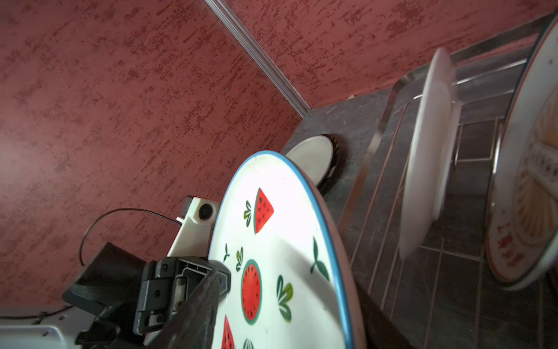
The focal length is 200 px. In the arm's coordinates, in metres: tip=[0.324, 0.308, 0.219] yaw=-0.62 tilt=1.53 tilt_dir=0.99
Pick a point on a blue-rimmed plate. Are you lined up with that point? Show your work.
Blue-rimmed plate: pixel (289, 304)
Spot straight below the gripper: (295, 296)
Offset right in the image ~ -0.009 m
Offset up in the image ~ 0.001 m
Image right, in the arm's axes = (cos(yaw), sin(yaw)) = (cos(-0.62), sin(-0.62)) = (0.814, -0.581)
Image up, in the arm's axes = (-sin(yaw), cos(yaw)) = (0.581, 0.814)
Move = offset right * image right + offset up * image up = -0.009 * (0.814, -0.581) + 0.001 * (0.581, 0.814) = (-0.007, 0.006) m
Goal = tip + move = (0.324, 0.308) + (-0.007, 0.006) = (0.317, 0.314) m
Distance to move = sqrt((-0.007)**2 + 0.006**2) = 0.009 m
Lined up (within 0.02 m)? 0.009 < 0.02, so yes
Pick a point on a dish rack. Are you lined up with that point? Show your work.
Dish rack: pixel (436, 292)
Spot straight below the gripper: (295, 296)
Offset right in the image ~ 0.040 m
Offset up in the image ~ 0.057 m
Image right, in the arm's axes = (cos(yaw), sin(yaw)) = (cos(-0.62), sin(-0.62)) = (0.814, -0.581)
Image up, in the arm's axes = (-sin(yaw), cos(yaw)) = (0.581, 0.814)
Move = offset right * image right + offset up * image up = 0.040 * (0.814, -0.581) + 0.057 * (0.581, 0.814) = (0.066, 0.023) m
Goal = tip + move = (0.324, 0.308) + (0.066, 0.023) = (0.390, 0.331) m
Distance to move = sqrt(0.066**2 + 0.023**2) = 0.070 m
Lined up (within 0.02 m)? 0.070 >= 0.02, so no
